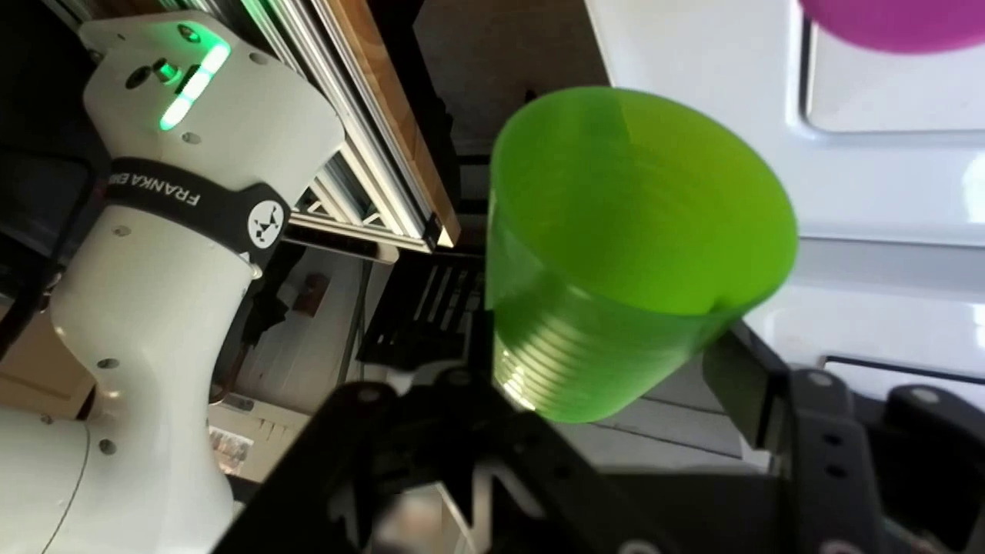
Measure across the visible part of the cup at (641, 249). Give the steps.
Actual size ~ 8.4 cm
Endpoints: (635, 399), (648, 93)
Size in the image = sqrt((648 - 635)**2 + (399 - 93)**2) = 306 px
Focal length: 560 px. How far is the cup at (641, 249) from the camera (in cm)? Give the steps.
Depth = focal length * actual size / size in the image = 560 * 8.4 / 306 = 15.4 cm
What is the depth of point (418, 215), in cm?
64.6
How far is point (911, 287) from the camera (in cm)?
36.7
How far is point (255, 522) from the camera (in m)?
0.08
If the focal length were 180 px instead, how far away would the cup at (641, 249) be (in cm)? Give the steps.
Depth = focal length * actual size / size in the image = 180 * 8.4 / 306 = 4.9 cm
